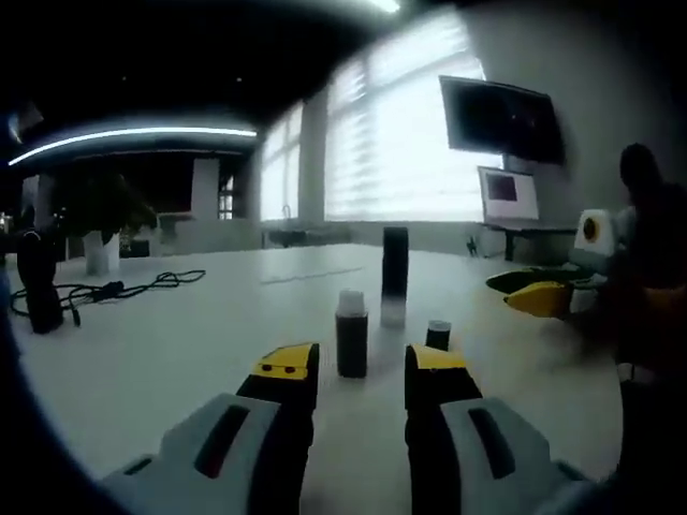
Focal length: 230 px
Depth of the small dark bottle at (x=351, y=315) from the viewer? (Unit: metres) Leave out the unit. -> 0.163
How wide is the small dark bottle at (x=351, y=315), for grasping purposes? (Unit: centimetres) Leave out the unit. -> 2.3
